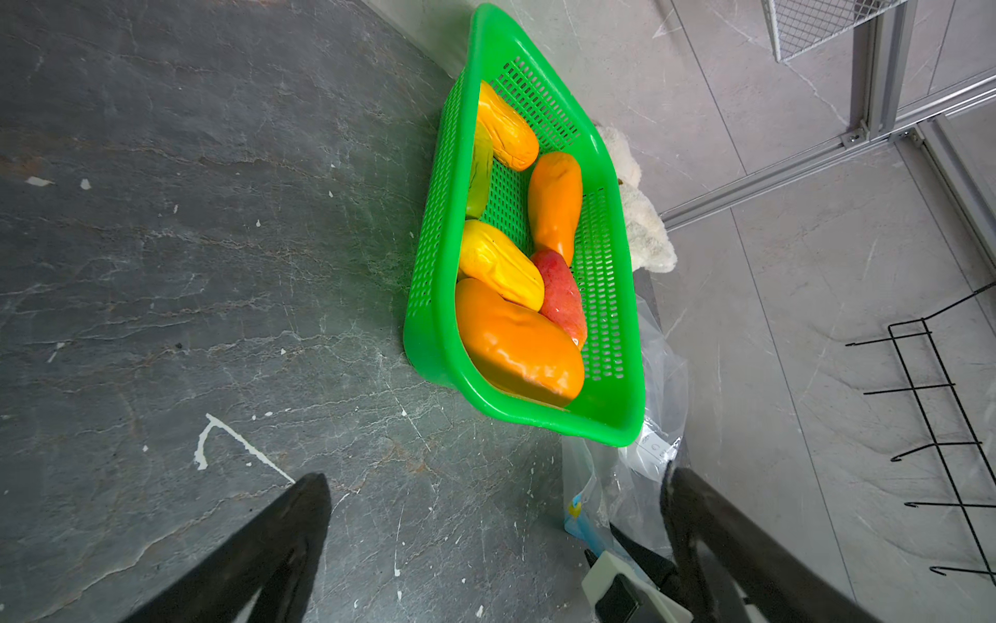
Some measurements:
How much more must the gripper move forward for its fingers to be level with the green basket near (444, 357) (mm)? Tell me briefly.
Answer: About 97 mm, forward only.
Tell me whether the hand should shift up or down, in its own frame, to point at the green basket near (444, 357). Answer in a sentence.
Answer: You'd move down.
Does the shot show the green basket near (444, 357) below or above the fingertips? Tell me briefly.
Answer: The green basket near (444, 357) appears above the fingertips in the shot.
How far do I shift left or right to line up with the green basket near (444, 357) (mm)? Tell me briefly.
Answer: Should be 29 mm to the left.
